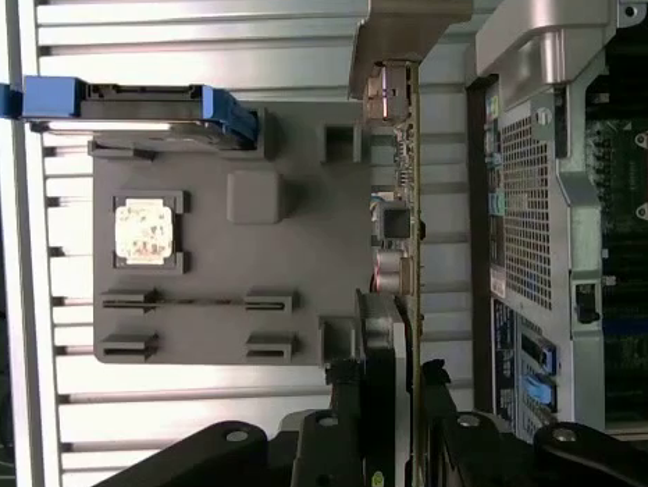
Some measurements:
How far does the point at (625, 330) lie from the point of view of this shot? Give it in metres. ~0.415 metres
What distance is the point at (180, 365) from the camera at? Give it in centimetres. ~45.8 centimetres
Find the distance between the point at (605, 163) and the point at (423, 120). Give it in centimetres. ~14.4 centimetres
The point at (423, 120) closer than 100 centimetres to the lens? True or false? true
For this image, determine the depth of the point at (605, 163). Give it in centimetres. ~40.3 centimetres
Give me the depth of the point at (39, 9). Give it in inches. ~17.4 inches
